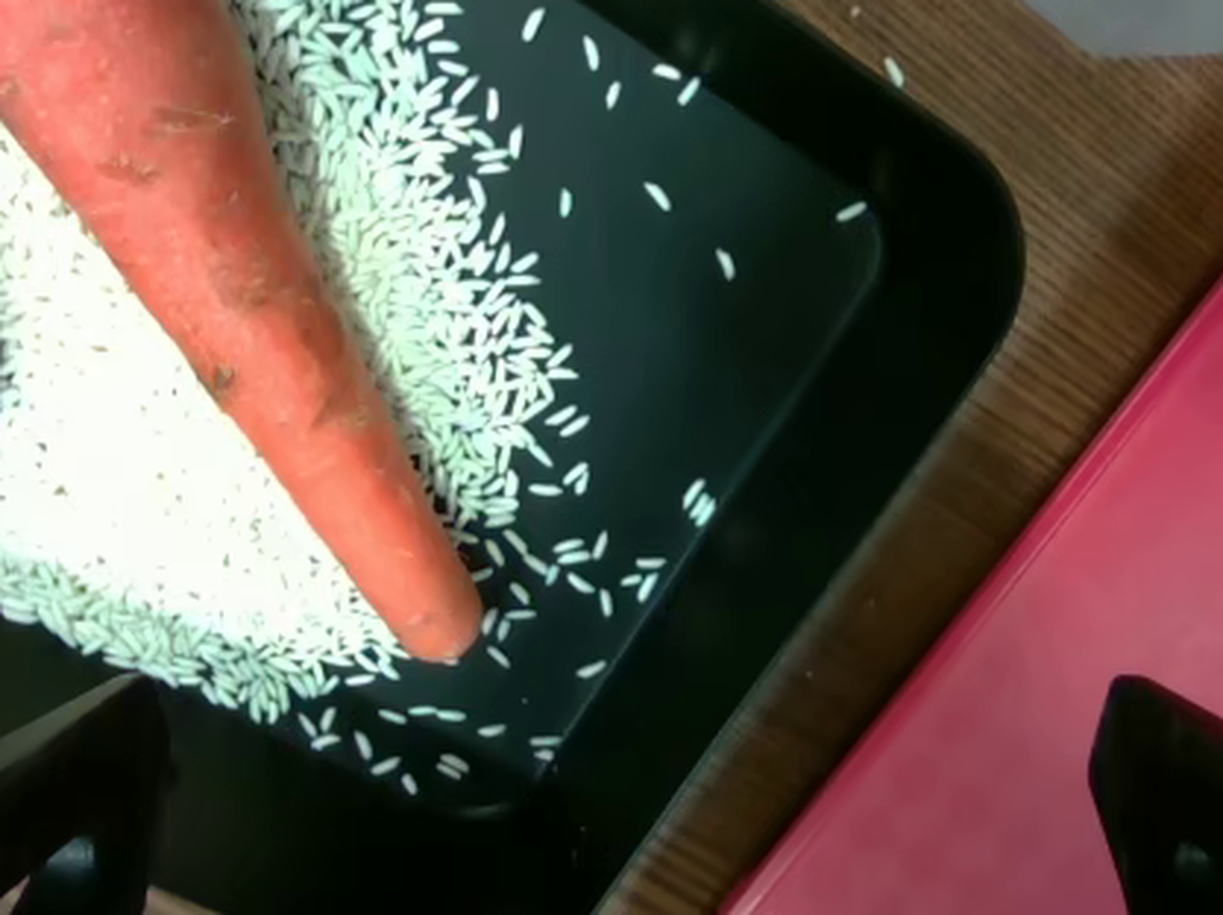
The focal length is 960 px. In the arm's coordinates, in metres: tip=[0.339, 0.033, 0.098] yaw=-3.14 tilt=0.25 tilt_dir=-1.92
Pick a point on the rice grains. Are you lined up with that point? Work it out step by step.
Rice grains: pixel (57, 505)
Spot straight below the gripper: (591, 442)
Gap right in the image ≈ -0.107 m
Gap up in the image ≈ -0.012 m
Image right, in the arm's axes = (cos(yaw), sin(yaw)) = (cos(-3.14), sin(-3.14)) = (-1.000, -0.002)
Image up, in the arm's axes = (-sin(yaw), cos(yaw)) = (0.002, -1.000)
Move = gap right * image right + gap up * image up = -0.107 * (-1.000, -0.002) + (-0.012) * (0.002, -1.000) = (0.107, 0.012) m
Target = tip + move = (0.339, 0.033) + (0.107, 0.012) = (0.446, 0.045) m
Distance to move = sqrt(0.107^2 + 0.012^2) = 0.108 m
Lined up (within 0.02 m)? 0.108 >= 0.02, so no
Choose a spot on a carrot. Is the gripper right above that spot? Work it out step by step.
Carrot: pixel (203, 212)
Spot straight below the gripper: (591, 442)
Gap right in the image ≈ -0.063 m
Gap up in the image ≈ 0.048 m
Image right, in the arm's axes = (cos(yaw), sin(yaw)) = (cos(-3.14), sin(-3.14)) = (-1.000, -0.002)
Image up, in the arm's axes = (-sin(yaw), cos(yaw)) = (0.002, -1.000)
Move = gap right * image right + gap up * image up = -0.063 * (-1.000, -0.002) + 0.048 * (0.002, -1.000) = (0.063, -0.048) m
Target = tip + move = (0.339, 0.033) + (0.063, -0.048) = (0.402, -0.015) m
Distance to move = sqrt(0.063^2 + (-0.048)^2) = 0.079 m
Lined up (within 0.02 m)? 0.079 >= 0.02, so no
